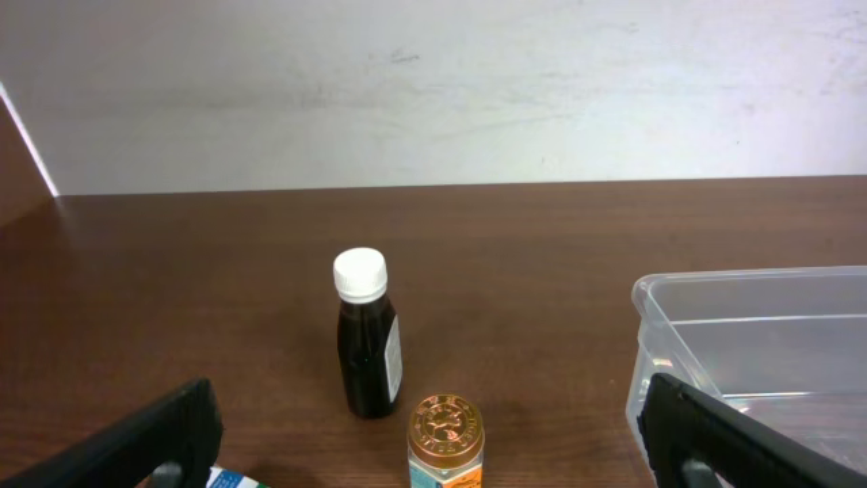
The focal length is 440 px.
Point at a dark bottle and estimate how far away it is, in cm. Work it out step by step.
Pixel: (369, 334)
Edges: (337, 335), (397, 329)
Span in the image = sqrt((397 - 337)^2 + (335 - 329)^2) = 60 px
Physical span ≈ 3.6 cm
Distance = focal length * physical span / span in the image = 440 * 3.6 / 60 = 26.4 cm
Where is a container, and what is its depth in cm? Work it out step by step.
Pixel: (447, 427)
Edges: (408, 441), (484, 441)
Span in the image = 484 - 408 = 76 px
Physical span ≈ 3.8 cm
Distance = focal length * physical span / span in the image = 440 * 3.8 / 76 = 22.0 cm
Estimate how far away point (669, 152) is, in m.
0.597
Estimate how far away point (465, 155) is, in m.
0.596
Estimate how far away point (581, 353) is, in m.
0.340
